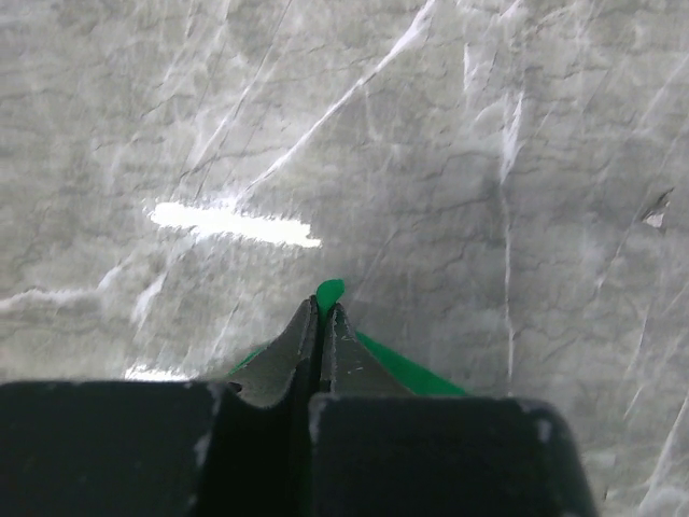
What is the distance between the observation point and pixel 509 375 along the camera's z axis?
15.6cm

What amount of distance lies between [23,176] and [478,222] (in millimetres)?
166

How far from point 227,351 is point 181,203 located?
0.057m

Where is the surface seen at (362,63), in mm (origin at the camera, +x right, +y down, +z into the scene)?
(7, -70, 147)

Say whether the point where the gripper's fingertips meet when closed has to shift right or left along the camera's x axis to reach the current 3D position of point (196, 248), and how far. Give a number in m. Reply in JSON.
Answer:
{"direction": "left", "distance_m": 0.047}

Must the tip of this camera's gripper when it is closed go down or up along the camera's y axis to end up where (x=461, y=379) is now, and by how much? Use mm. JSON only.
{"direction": "down", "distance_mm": 26}

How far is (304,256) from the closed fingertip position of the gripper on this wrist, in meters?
0.021

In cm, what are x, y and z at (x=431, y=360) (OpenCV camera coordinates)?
(3.3, 3.7, 15.6)

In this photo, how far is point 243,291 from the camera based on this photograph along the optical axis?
0.505ft

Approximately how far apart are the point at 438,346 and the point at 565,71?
0.108m

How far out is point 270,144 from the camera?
5.89 inches

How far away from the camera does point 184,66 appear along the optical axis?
0.148 meters

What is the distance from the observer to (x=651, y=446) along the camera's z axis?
158mm

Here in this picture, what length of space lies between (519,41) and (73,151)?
0.163 m

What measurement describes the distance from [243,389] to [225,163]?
0.323 feet

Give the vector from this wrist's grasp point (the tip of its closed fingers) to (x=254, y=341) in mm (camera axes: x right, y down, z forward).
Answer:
(-27, 12, 6)

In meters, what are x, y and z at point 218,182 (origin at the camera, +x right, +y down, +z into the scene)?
(-0.045, -0.028, 0.151)

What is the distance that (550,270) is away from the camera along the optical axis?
153 mm

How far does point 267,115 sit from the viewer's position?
14.9 centimetres

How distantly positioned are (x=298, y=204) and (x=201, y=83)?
2.14 inches

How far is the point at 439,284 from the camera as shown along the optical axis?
6.04 inches

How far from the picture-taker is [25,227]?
0.153 meters
